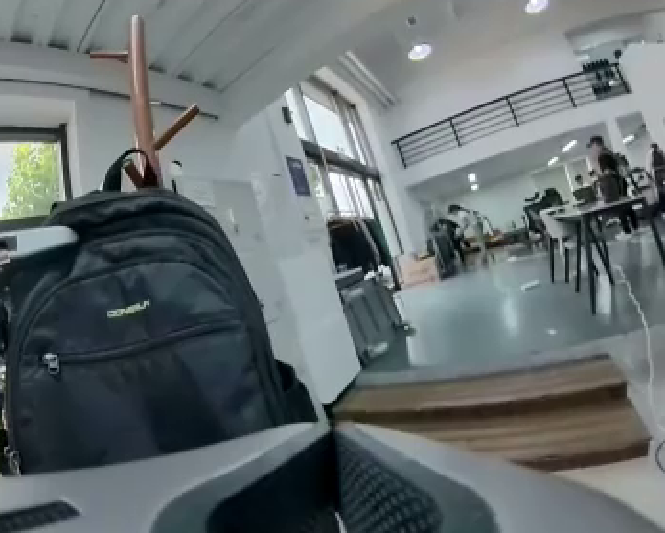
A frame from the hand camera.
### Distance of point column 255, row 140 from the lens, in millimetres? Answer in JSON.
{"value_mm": 2664}

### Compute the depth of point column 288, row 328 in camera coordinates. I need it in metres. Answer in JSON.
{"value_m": 1.808}

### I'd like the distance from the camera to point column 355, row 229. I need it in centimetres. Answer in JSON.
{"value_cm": 336.9}

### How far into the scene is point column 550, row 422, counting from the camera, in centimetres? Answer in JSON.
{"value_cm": 113.4}

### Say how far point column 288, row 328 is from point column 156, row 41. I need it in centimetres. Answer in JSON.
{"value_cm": 208.5}

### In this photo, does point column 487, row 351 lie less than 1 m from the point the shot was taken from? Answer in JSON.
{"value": false}

